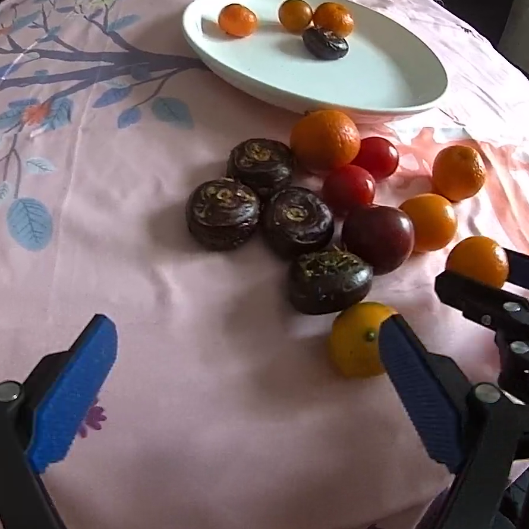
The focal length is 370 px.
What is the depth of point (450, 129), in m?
0.287
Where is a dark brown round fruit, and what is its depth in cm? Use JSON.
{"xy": [221, 208], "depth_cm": 18.5}
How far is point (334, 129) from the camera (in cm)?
20.8
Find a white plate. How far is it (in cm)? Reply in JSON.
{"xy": [389, 74], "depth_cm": 32.2}
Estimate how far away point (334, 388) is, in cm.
15.2
